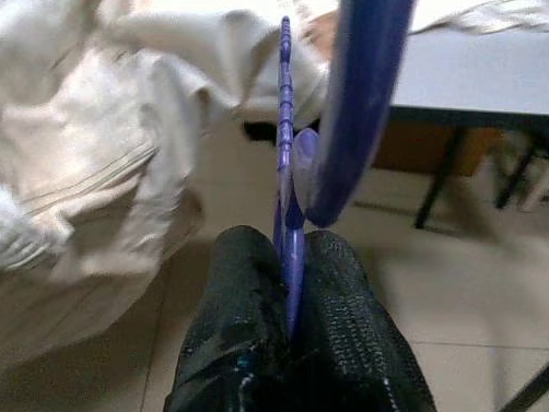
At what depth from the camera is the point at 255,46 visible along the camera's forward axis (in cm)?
32.1

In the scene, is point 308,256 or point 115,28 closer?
point 308,256

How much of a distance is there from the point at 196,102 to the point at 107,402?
0.735 m

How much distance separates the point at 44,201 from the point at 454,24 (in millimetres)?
442

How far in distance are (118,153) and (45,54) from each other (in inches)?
3.65

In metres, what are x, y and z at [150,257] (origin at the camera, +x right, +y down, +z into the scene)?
(-0.104, 0.043, 0.368)

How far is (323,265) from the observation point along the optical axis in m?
0.075

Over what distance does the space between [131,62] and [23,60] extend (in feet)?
0.239

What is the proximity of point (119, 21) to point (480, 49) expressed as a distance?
354mm

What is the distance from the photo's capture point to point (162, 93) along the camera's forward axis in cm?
31.4

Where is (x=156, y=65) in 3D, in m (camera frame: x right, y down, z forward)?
(-0.083, -0.099, 0.313)

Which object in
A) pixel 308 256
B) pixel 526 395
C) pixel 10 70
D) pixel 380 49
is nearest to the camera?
pixel 380 49

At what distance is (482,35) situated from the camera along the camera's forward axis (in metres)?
0.498

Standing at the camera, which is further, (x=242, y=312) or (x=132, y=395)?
(x=132, y=395)

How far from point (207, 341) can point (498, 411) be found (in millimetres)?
1014

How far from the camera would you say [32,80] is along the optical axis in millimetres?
306

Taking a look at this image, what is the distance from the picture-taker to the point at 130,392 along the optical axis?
0.849 metres

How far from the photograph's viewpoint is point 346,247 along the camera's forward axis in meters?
0.082

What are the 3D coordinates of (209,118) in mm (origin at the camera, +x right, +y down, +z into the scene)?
(-50, -66, 338)

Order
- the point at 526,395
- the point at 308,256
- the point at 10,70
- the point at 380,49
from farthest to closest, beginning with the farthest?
the point at 526,395
the point at 10,70
the point at 308,256
the point at 380,49

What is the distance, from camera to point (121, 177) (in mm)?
303

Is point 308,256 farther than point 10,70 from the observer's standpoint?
No

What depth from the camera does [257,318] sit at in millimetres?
62
